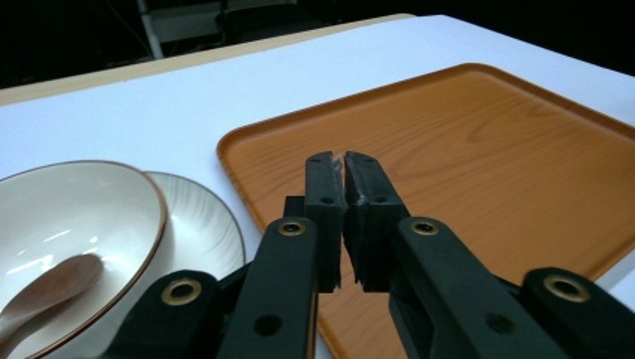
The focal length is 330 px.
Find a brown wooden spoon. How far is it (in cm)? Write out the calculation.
Location: (47, 289)
Opposite edges: (34, 281), (52, 307)
Apparent span = sqrt((52 - 34)**2 + (307 - 281)**2) = 32 px
True span ~ 1.6 cm
Depth = focal length * true span / apparent span = 330 * 1.6 / 32 = 16.5 cm
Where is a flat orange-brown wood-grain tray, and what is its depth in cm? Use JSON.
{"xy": [481, 157], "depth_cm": 30.7}
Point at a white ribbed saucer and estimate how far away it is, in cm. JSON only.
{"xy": [204, 225], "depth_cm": 22.3}
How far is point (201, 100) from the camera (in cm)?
38.3
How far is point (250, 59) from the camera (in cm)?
47.3
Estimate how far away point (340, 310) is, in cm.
19.5
